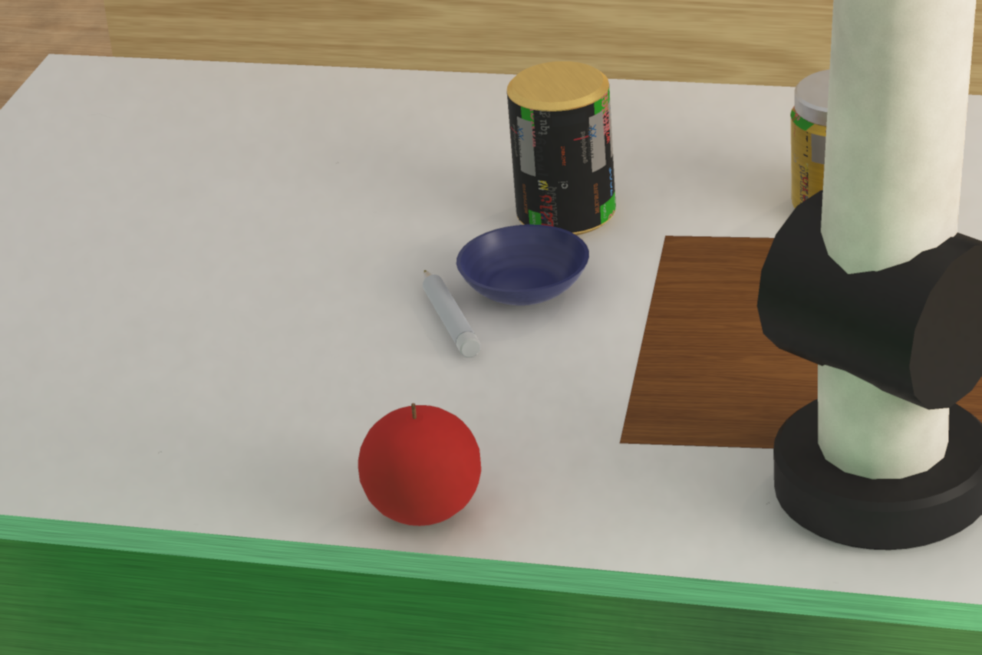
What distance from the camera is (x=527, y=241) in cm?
184.8

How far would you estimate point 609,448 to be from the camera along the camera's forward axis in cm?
164.7

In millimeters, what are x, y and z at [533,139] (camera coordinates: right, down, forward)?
(31, -134, 1843)

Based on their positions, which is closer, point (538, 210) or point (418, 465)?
point (418, 465)

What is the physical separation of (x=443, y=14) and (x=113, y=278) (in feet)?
1.707

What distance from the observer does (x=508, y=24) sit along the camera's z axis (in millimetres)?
2266

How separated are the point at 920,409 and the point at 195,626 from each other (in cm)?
46.4

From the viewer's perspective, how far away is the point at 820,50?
2.206 m

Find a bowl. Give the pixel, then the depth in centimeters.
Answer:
(522, 263), 184.4 centimeters

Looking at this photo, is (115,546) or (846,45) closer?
(115,546)

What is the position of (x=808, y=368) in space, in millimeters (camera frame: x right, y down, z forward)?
(211, 27, 1709)

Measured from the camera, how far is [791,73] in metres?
2.224

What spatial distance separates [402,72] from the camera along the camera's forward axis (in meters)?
2.136

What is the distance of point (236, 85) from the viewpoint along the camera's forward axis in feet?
7.015

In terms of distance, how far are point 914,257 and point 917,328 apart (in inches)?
1.71

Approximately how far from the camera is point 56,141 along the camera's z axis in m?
2.075

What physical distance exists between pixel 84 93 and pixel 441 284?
1.588ft

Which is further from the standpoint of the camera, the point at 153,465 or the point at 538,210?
the point at 538,210
